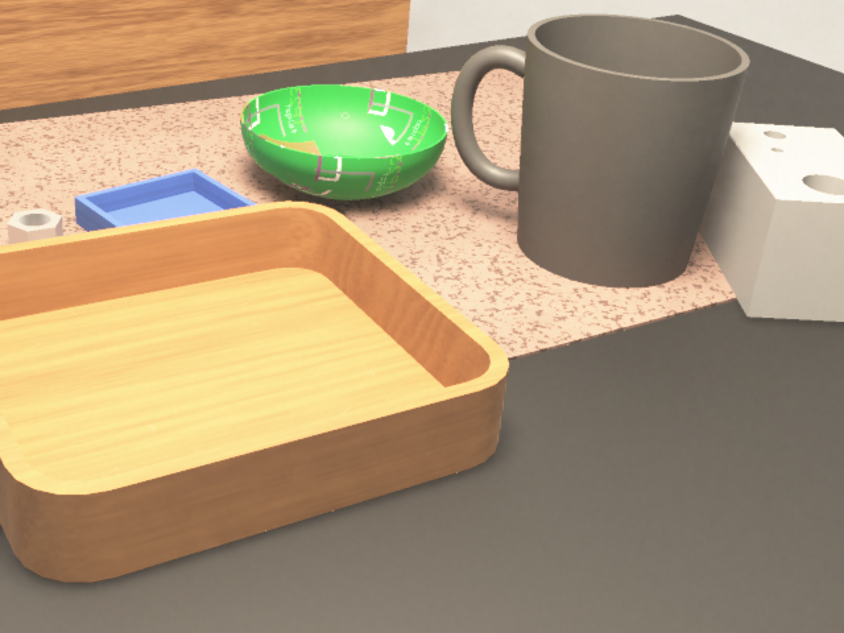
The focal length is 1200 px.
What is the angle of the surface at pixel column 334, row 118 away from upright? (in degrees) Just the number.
34

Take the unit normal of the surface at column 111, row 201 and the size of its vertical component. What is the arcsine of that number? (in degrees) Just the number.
0

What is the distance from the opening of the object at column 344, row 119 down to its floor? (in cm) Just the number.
2.9

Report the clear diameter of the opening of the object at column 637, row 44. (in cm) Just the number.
8.5

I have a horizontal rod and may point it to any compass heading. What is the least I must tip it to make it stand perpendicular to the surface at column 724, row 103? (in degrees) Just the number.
3

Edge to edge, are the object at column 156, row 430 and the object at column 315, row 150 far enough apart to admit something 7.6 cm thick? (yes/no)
no

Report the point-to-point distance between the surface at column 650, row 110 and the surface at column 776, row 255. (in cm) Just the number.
7.9

